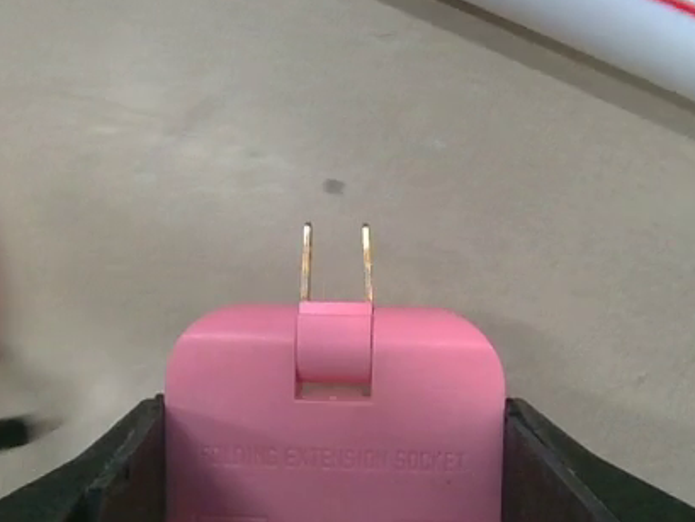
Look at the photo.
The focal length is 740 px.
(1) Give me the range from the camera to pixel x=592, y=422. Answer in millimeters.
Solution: It's 179 mm away.
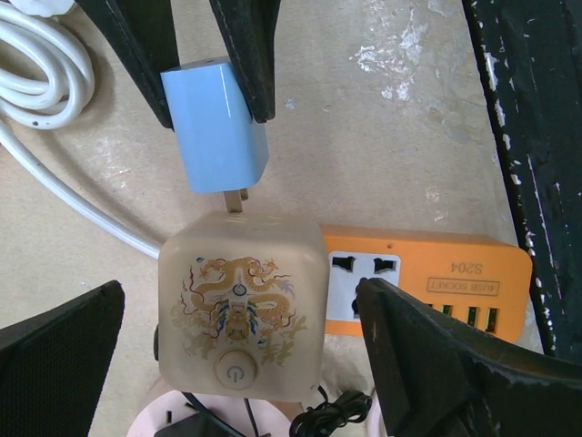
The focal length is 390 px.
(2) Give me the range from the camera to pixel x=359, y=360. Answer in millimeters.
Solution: It's 224 mm away.
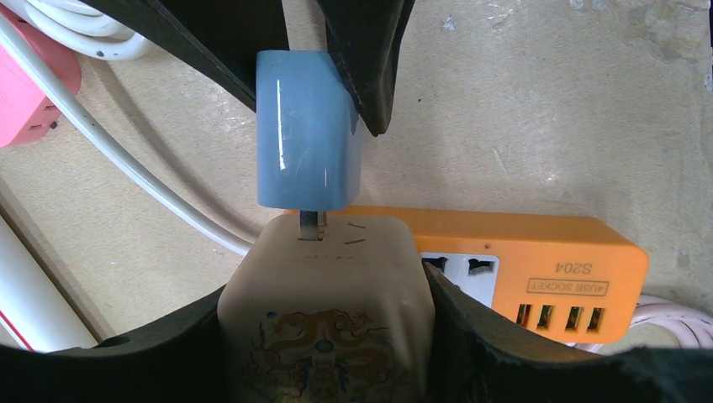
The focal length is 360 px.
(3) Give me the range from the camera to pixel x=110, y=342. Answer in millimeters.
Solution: It's 70 mm away.
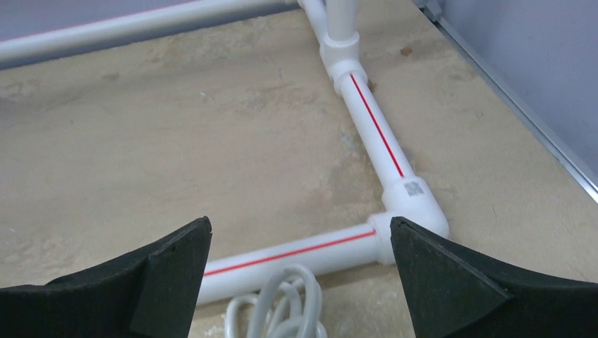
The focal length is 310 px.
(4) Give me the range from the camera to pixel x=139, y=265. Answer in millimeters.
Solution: It's 88 mm away.
